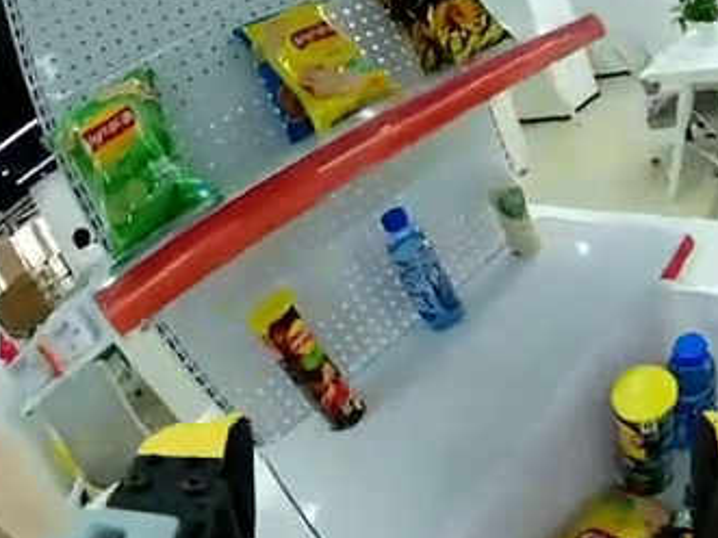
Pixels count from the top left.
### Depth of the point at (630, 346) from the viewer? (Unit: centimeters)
46

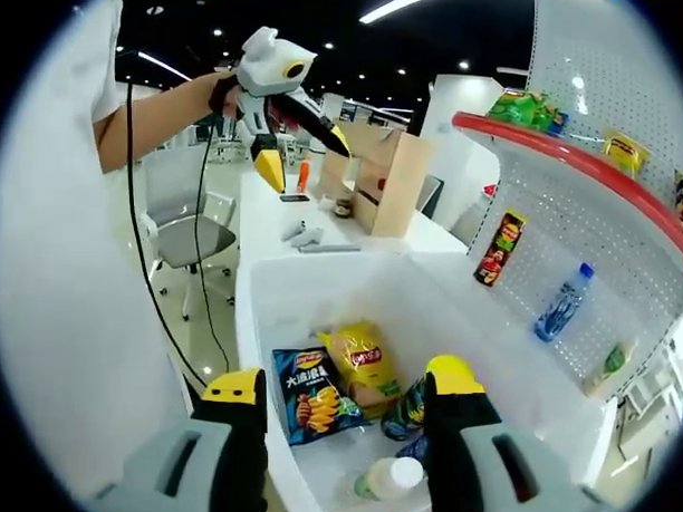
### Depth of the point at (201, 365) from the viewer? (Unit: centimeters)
99

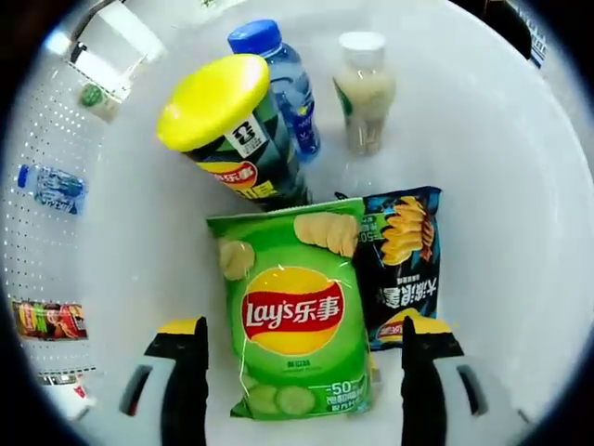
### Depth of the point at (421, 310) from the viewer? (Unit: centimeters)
17

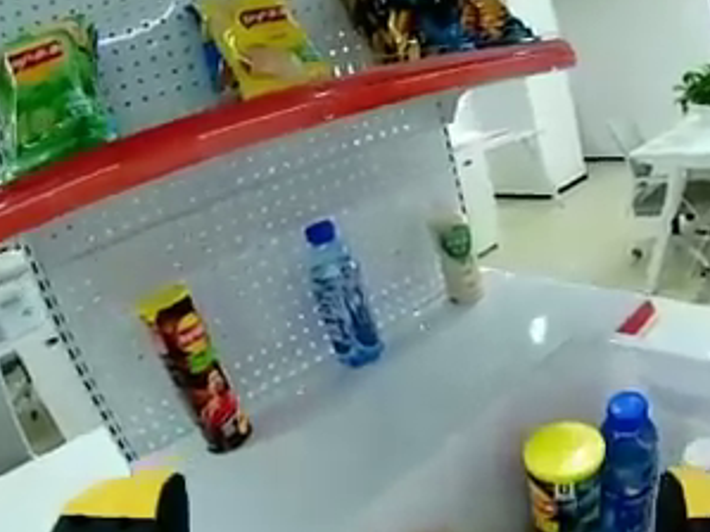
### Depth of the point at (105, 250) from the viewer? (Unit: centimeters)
60

